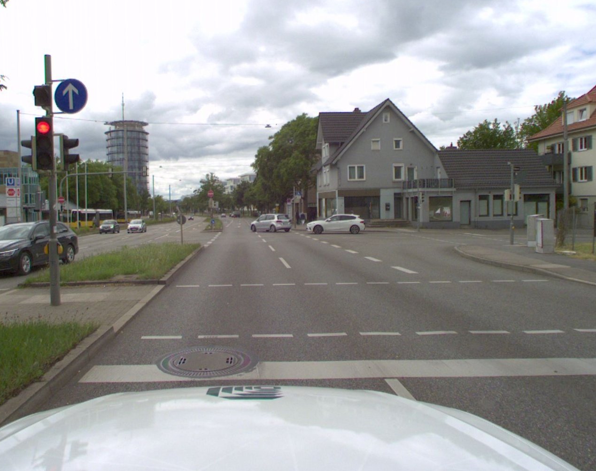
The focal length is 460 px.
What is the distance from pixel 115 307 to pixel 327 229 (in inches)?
1100

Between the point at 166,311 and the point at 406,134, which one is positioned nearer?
the point at 166,311

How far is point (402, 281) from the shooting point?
415 inches

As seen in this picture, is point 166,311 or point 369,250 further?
point 369,250

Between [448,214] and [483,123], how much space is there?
17.2 metres

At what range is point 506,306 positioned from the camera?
26.0 feet

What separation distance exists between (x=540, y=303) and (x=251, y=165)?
56.7 metres

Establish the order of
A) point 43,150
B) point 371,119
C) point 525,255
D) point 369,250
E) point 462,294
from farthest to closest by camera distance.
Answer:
point 371,119, point 369,250, point 525,255, point 462,294, point 43,150

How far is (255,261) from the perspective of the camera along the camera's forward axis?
581 inches

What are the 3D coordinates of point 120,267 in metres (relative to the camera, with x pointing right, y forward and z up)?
(-4.44, 10.91, -0.79)

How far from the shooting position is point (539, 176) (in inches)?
1709

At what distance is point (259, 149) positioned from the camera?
201 ft

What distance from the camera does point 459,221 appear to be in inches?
1646

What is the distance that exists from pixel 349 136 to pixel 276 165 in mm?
15780

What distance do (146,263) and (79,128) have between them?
464 centimetres

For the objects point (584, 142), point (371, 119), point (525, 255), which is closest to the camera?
point (525, 255)

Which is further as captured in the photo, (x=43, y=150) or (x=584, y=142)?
(x=584, y=142)

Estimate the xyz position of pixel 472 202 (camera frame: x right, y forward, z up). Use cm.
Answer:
(1484, 4197, 291)

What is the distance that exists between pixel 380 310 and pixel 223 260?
27.7 feet

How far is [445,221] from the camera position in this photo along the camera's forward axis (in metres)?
41.7

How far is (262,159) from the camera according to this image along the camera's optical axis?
2431 inches

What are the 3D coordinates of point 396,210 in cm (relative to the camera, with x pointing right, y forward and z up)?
(924, 4588, 242)

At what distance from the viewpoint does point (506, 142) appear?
177 ft
